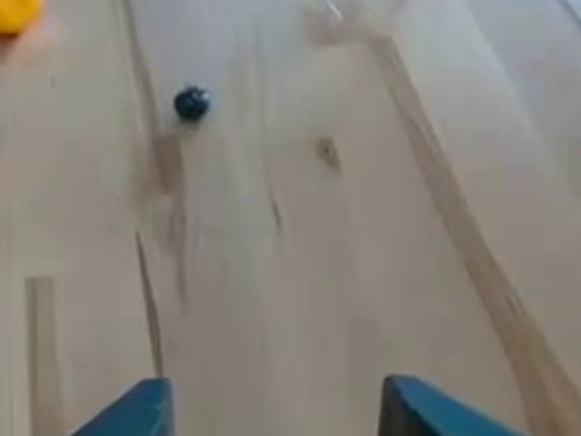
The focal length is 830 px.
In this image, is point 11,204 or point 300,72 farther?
point 300,72

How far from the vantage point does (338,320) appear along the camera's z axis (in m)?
0.299

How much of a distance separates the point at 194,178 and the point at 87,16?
0.122 m

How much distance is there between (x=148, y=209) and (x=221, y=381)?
0.083 m

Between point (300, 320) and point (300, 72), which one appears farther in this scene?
point (300, 72)

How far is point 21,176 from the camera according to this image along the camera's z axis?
336mm

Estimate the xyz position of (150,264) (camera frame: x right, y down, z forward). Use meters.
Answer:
(-0.054, 0.018, 0.310)

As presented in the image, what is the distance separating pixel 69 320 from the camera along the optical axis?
29.2cm

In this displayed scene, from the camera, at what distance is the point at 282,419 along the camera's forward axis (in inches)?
10.72

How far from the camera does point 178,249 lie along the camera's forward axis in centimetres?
31.6

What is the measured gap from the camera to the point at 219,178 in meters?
0.340

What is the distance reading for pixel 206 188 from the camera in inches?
13.26

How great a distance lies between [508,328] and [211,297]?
10.7cm

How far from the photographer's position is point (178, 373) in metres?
0.281

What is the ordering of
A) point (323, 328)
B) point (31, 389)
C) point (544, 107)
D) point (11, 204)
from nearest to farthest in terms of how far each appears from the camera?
point (31, 389) → point (323, 328) → point (11, 204) → point (544, 107)

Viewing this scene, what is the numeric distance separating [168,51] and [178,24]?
0.071ft

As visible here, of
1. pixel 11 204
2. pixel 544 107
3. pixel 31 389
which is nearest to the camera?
pixel 31 389

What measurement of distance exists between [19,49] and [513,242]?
0.239 metres

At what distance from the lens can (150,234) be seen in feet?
1.049

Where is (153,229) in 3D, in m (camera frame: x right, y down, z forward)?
(-0.054, 0.005, 0.322)

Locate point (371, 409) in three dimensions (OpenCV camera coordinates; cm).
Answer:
(2.6, 6.4, 27.6)

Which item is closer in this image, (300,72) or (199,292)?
(199,292)

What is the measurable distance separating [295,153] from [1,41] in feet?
0.513
